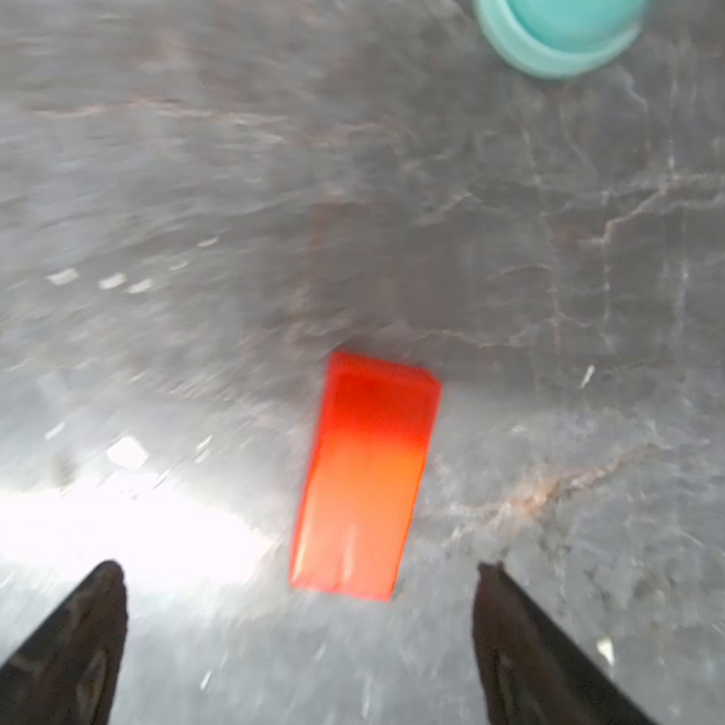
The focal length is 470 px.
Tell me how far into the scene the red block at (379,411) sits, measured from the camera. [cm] 12.1 cm, roughly.
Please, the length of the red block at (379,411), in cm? Looks like 5.9 cm.
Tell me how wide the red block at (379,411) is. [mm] roughly 29 mm
